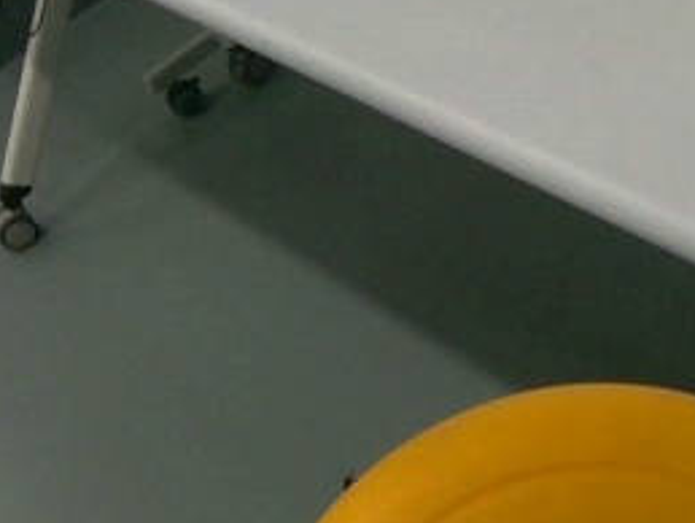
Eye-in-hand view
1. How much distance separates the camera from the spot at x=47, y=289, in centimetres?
160.4 cm
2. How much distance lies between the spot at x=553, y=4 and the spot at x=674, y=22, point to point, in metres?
0.070 m
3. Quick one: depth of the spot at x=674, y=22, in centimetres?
55.5 cm
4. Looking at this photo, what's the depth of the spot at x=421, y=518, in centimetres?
6.7 cm
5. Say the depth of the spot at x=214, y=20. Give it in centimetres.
66.7 cm
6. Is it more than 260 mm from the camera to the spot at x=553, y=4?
yes
